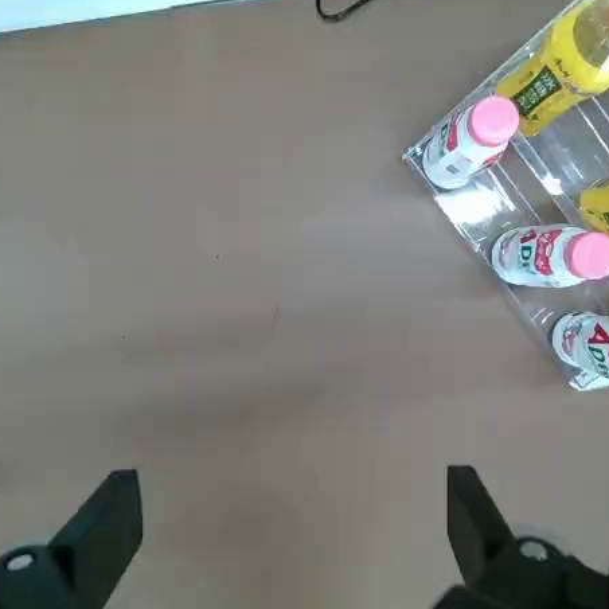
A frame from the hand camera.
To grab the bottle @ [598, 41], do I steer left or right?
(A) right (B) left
(A) right
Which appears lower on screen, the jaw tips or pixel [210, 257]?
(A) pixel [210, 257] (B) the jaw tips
(B) the jaw tips
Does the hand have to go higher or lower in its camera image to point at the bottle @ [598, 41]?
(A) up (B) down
(A) up
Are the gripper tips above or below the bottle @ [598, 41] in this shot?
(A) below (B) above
(A) below
